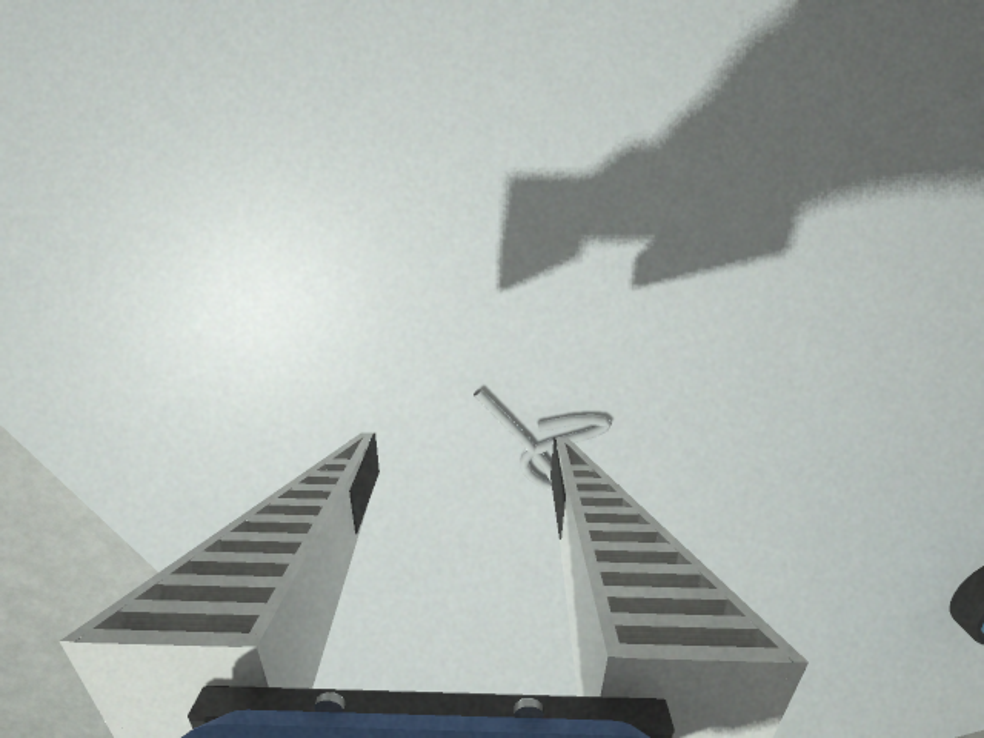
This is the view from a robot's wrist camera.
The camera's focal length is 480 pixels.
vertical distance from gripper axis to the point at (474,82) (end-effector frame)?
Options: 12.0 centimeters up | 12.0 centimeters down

12.0 centimeters up

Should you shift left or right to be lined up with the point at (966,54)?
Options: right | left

right

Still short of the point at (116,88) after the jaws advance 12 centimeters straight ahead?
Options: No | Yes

No

